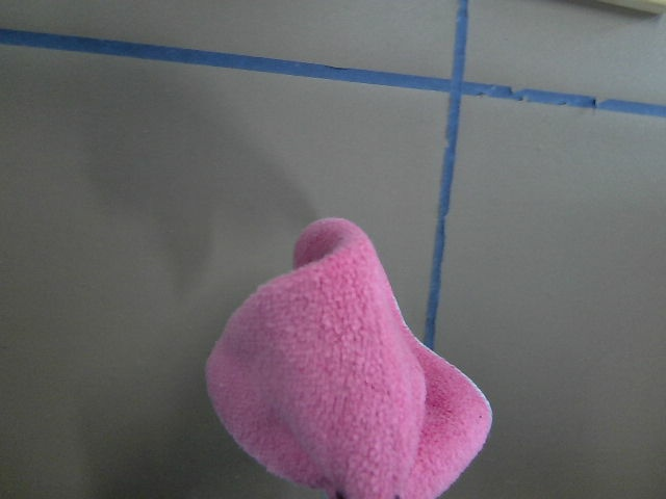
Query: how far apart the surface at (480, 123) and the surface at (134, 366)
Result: Best guess: 32.4 centimeters.
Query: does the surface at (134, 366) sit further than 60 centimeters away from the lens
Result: No
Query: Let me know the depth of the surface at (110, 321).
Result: 34.8 centimeters or so.
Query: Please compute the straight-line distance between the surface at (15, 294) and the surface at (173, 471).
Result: That's roughly 17.4 centimeters.
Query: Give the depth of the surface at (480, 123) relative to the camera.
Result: 38.6 centimeters from the camera.
